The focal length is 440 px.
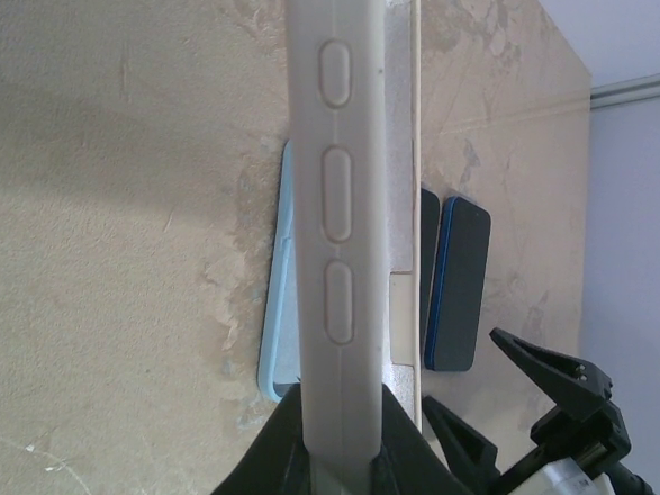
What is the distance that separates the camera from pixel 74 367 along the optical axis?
6.80 inches

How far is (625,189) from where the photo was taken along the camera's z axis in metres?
0.694

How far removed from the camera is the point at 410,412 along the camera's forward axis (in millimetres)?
142

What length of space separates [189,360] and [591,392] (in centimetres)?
23.9

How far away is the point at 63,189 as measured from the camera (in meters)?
0.170

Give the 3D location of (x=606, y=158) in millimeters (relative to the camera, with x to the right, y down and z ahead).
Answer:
(457, -148, 717)

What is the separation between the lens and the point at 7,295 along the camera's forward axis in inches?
6.20

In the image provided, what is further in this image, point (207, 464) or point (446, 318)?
point (446, 318)

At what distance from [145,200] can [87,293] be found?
0.045 metres

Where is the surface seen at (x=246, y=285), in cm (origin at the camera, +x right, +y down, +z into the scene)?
(-4.3, 2.0, 23.0)

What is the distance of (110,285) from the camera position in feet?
0.599

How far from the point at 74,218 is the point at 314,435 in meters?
0.154

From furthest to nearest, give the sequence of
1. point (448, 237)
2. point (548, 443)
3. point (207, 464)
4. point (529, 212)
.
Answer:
point (529, 212)
point (448, 237)
point (548, 443)
point (207, 464)

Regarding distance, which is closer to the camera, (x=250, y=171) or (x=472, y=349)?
(x=250, y=171)

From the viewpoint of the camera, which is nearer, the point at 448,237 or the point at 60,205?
the point at 60,205

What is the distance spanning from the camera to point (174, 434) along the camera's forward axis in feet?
0.665

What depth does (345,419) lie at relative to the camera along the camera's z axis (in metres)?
0.059

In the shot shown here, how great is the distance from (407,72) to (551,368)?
0.813ft

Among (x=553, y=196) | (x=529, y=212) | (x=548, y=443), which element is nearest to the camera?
(x=548, y=443)

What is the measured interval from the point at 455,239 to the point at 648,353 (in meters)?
0.502

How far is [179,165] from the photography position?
0.667 ft

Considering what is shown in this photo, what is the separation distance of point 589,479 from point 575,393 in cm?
5.2

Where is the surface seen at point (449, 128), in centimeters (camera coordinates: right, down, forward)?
(10.2, -10.2, 37.7)
